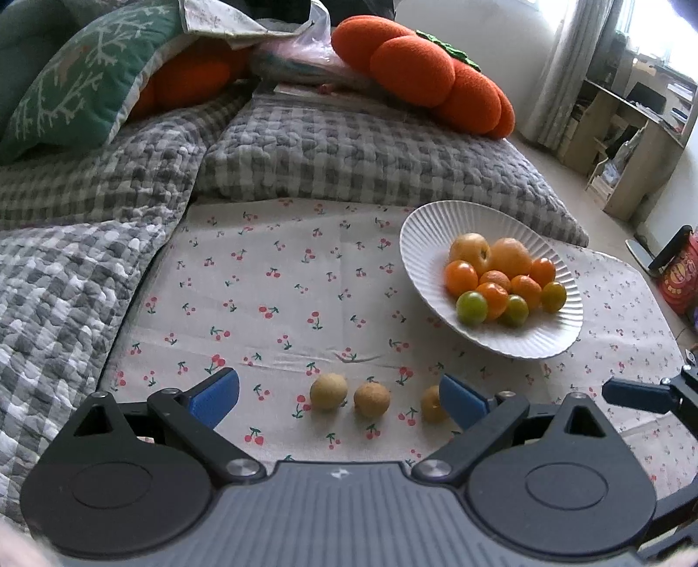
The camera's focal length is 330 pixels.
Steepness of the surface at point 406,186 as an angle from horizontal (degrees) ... 56
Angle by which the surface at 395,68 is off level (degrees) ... 83
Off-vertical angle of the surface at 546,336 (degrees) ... 59
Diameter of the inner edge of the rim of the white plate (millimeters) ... 201
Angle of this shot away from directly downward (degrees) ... 41
